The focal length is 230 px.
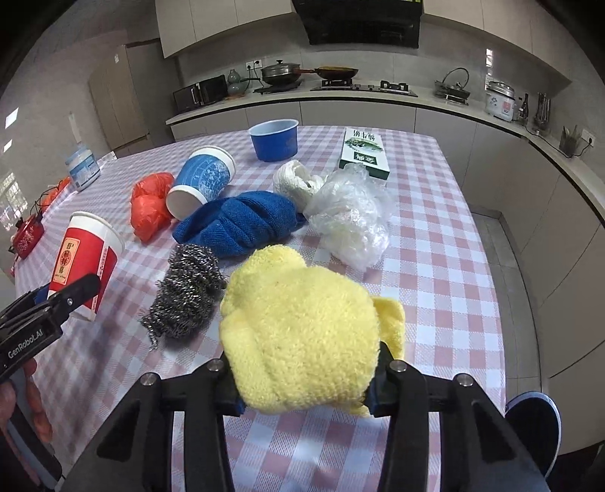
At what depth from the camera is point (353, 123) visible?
1296 mm

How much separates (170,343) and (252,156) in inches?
12.48

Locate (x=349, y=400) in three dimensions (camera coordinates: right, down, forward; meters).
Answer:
(0.015, 0.048, 0.068)

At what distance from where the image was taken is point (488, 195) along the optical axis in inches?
50.70

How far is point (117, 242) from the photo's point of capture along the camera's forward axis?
153mm

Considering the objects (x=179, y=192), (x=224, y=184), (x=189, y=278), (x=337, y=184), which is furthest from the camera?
(x=224, y=184)

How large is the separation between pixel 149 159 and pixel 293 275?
672mm

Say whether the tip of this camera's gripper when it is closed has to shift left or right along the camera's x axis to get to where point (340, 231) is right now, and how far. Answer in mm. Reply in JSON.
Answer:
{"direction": "right", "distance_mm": 24}

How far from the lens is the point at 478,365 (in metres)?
0.111

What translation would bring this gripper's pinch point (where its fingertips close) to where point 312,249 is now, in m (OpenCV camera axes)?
(0.006, -0.046, 0.068)

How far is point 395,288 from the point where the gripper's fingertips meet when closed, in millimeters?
75

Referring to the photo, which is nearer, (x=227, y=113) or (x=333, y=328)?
(x=333, y=328)

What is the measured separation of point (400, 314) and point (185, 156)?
1.745 ft

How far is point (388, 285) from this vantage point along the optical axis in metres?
0.164

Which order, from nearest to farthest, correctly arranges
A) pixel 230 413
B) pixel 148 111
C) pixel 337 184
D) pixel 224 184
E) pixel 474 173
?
pixel 230 413
pixel 337 184
pixel 224 184
pixel 474 173
pixel 148 111

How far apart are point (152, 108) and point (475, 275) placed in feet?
7.905

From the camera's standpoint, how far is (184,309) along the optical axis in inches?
5.37

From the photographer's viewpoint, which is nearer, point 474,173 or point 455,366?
point 455,366

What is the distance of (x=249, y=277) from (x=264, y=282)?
0.035ft

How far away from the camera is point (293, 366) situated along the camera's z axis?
70mm

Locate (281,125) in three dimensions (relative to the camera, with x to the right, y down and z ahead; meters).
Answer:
(-0.040, -0.228, 0.341)

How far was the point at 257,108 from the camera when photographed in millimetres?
1364

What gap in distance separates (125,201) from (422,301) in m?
0.500

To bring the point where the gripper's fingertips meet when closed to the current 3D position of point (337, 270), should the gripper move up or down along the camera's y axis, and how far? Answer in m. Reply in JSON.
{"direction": "up", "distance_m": 0.029}

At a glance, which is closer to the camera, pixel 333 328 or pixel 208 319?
pixel 333 328

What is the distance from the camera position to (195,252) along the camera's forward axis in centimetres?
15.4

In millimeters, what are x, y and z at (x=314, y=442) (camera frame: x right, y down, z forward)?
(5, 99, 99)
